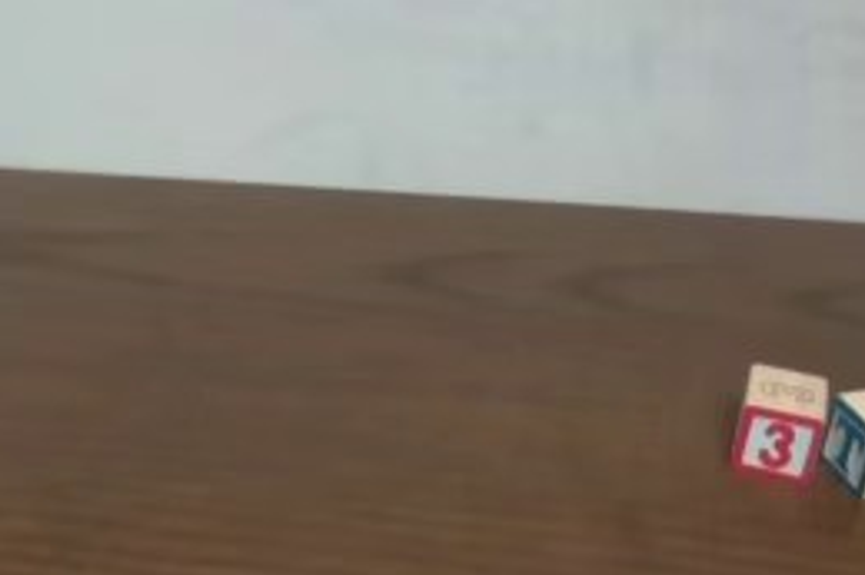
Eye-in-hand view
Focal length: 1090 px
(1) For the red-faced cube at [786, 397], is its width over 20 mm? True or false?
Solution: true
